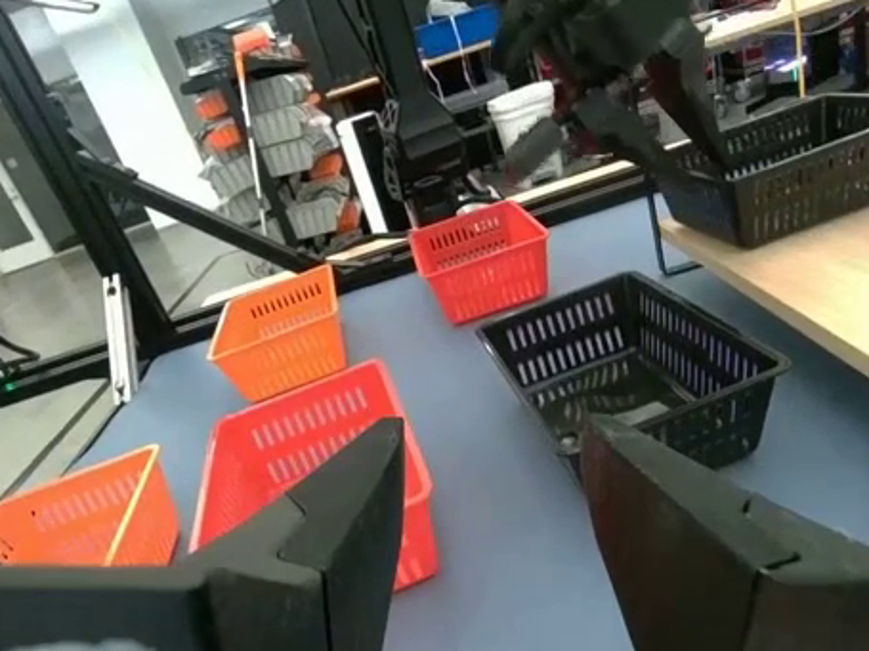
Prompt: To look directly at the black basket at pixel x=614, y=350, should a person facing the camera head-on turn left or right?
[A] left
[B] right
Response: [A]

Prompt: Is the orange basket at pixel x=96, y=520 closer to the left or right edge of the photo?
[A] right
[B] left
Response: [B]

